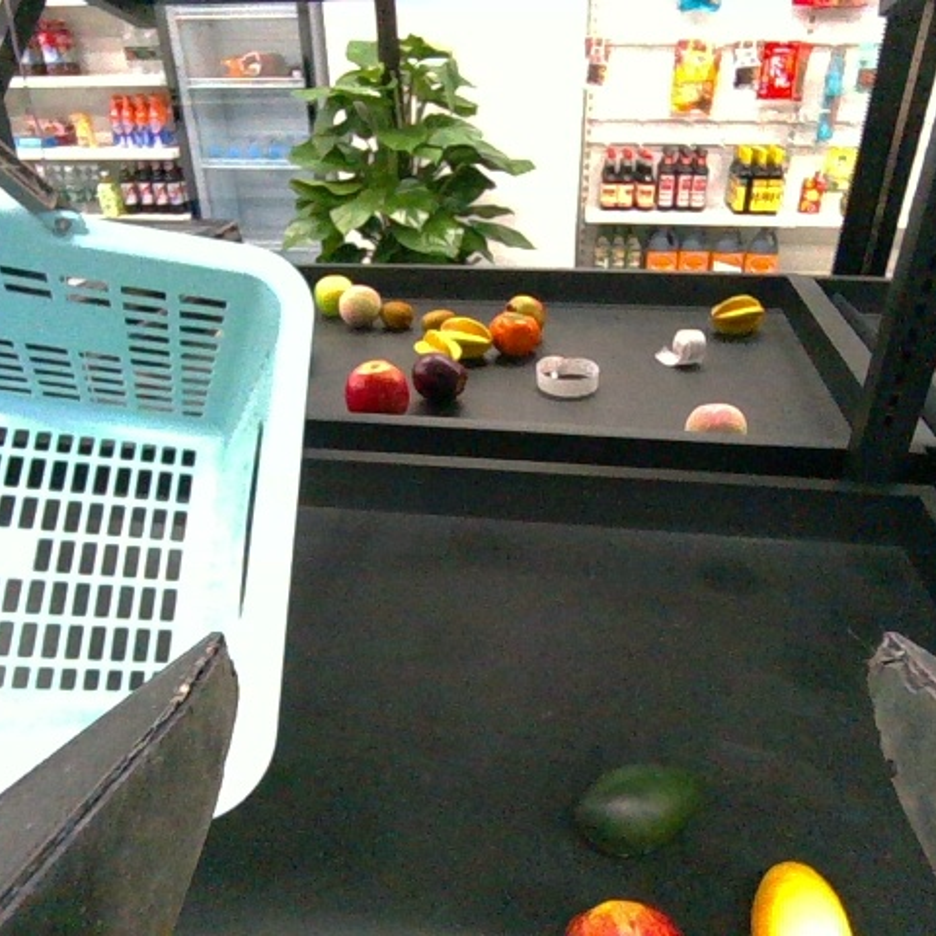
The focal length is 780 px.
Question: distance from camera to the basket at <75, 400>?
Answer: 48.5 cm

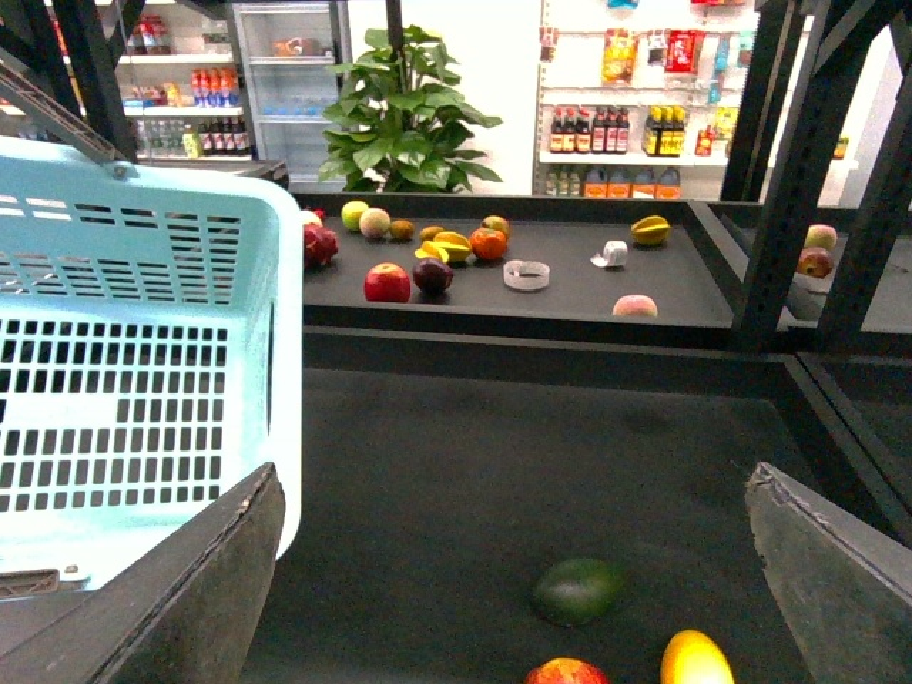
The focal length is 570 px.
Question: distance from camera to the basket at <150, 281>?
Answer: 47.2 cm

